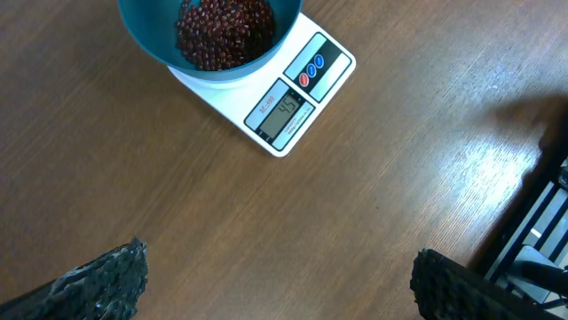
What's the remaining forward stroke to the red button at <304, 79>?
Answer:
Close to 0.272 metres.
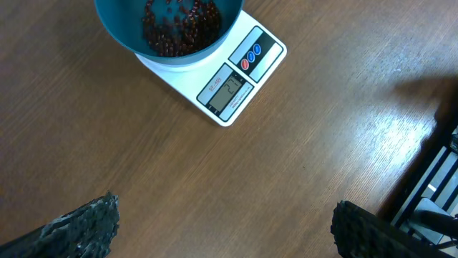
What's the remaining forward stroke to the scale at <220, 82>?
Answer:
Close to 0.256 metres.
